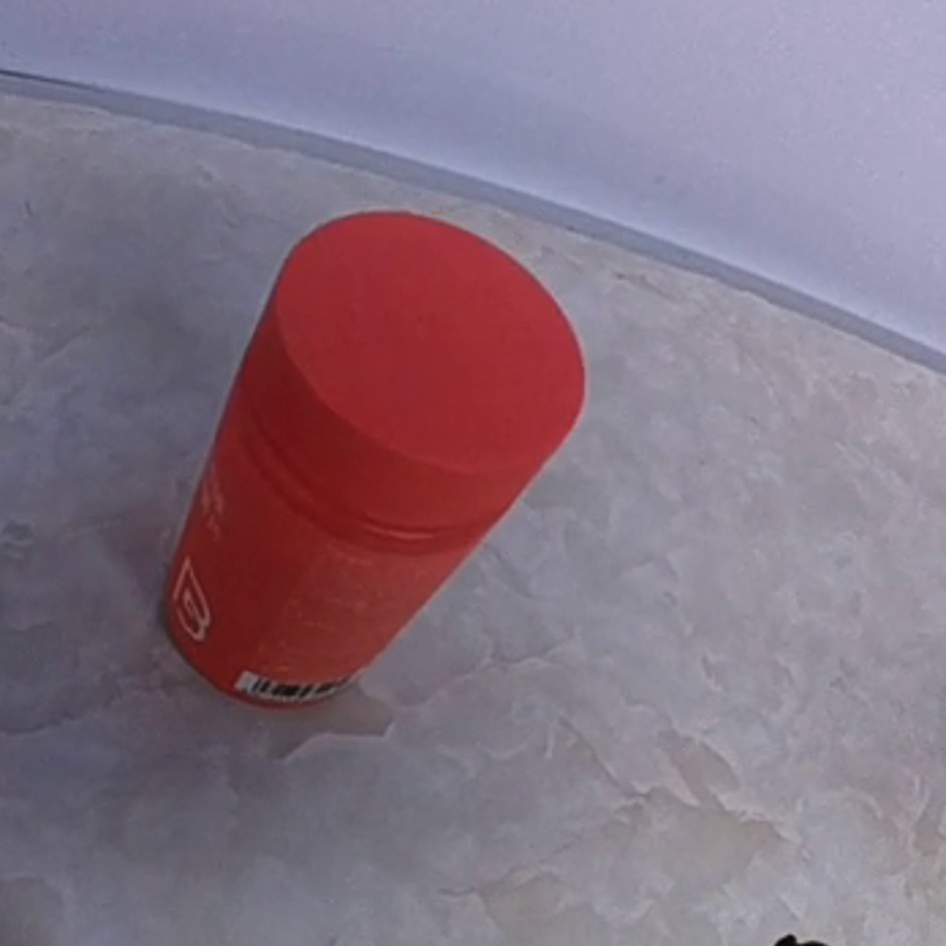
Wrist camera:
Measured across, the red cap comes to 2 in.
